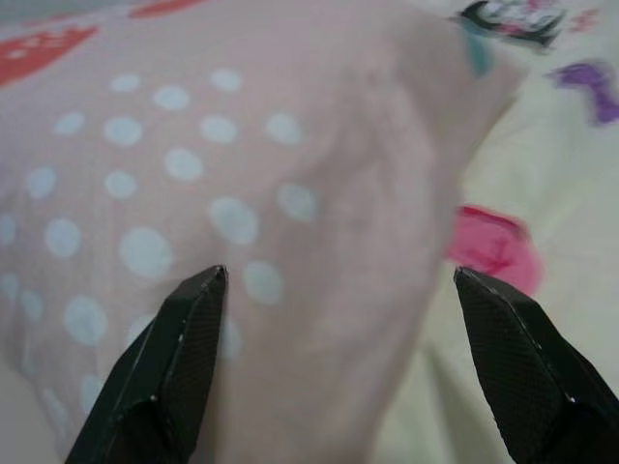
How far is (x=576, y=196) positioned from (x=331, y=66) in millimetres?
192

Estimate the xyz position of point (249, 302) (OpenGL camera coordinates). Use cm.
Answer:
(-1.8, -2.2, -11.6)

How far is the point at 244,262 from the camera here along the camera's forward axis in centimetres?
12.0

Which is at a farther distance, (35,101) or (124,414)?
(35,101)

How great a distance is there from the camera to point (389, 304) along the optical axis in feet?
0.465

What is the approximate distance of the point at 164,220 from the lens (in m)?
0.119

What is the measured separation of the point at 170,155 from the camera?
13.2cm

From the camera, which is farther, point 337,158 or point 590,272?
point 590,272

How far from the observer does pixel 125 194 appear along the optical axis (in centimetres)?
12.4

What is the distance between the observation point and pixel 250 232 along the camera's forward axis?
0.125 meters

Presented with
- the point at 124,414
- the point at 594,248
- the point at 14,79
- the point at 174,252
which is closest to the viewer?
the point at 124,414

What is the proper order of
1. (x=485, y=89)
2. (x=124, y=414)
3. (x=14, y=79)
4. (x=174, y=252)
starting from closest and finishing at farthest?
(x=124, y=414), (x=174, y=252), (x=14, y=79), (x=485, y=89)

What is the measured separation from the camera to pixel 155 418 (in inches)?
2.64

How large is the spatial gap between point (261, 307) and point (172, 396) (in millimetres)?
49

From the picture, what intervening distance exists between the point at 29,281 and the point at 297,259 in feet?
0.290

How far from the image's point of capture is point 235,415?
103mm

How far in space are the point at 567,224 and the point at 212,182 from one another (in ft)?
0.713

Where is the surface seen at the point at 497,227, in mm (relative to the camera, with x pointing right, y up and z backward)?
(115, 0, -238)

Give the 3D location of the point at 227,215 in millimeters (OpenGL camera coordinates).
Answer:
(-27, 4, -124)

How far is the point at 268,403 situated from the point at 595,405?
0.254 feet

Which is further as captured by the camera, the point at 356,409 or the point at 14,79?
the point at 14,79

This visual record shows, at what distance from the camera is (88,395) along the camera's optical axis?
101mm

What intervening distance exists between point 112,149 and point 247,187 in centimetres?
5.0
